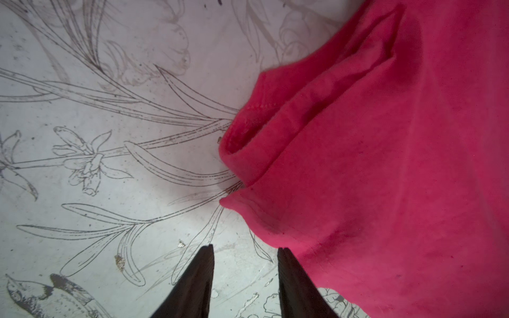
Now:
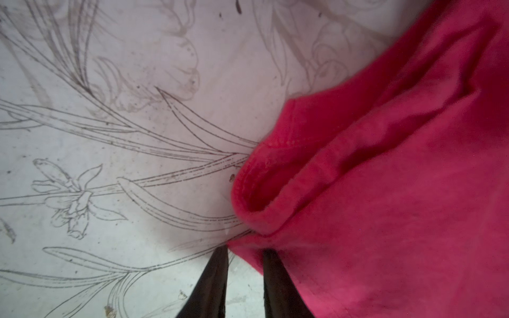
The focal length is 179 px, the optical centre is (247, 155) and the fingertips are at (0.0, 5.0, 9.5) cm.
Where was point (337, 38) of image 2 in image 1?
[299, 24]
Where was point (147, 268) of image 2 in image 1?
[151, 220]
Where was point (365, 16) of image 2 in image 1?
[320, 6]
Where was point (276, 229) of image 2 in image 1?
[257, 177]
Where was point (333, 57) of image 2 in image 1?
[296, 39]
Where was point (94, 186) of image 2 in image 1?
[104, 149]
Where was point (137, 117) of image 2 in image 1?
[140, 90]
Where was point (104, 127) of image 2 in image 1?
[112, 98]
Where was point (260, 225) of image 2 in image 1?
[242, 175]
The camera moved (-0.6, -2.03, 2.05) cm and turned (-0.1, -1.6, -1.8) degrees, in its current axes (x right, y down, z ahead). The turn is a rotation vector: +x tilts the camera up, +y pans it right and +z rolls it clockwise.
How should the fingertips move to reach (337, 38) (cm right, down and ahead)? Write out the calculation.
Same point in image 1: (299, 24)
Lens distortion: small
Corrected for the turn = (299, 24) rotated by (0.1, 1.6, 1.8) degrees = (309, 24)
Shift in x = 309 − 337 = -28 px
Pixels from centre = 309 − 247 = 62 px
Depth = (focal length × move right − pixels from centre × move ahead) ÷ shift = (179 × (-0.6) − 62 × 2.05) ÷ (-28) = (-107.4 − 127.1) ÷ (-28) = -234.5 ÷ (-28) = 8.4 cm
Right of the camera ≈ 4.2 cm
Down from the camera ≈ -5.2 cm
Offset = (right, down, depth) − fingertips = (4.2, -5.2, 8.4) − (0.0, 5.0, 9.5) = (4.2, -10.2, -1.1) cm
If I closed now, would that point be between the fingertips? no
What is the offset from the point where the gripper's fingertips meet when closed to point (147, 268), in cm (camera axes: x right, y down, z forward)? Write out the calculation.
Same point in image 1: (151, 220)
Lens distortion: small
Corrected for the turn = (151, 220) rotated by (0.1, 1.6, 1.8) degrees = (155, 216)
Shift in y = 216 − 268 = -52 px
Pixels from centre = 216 − 155 = 61 px
Depth = (focal length × move down − pixels from centre × move ahead) ÷ shift = (179 × (-2.03) − 61 × 2.05) ÷ (-52) = (-363.37 − 125.05) ÷ (-52) = -488.42 ÷ (-52) = 9.4 cm
Right of the camera ≈ -5.2 cm
Down from the camera ≈ 5.5 cm
Offset = (right, down, depth) − fingertips = (-5.2, 5.5, 9.4) − (0.0, 5.0, 9.5) = (-5.2, 0.5, -0.1) cm
If I closed now, would that point be between the fingertips? no
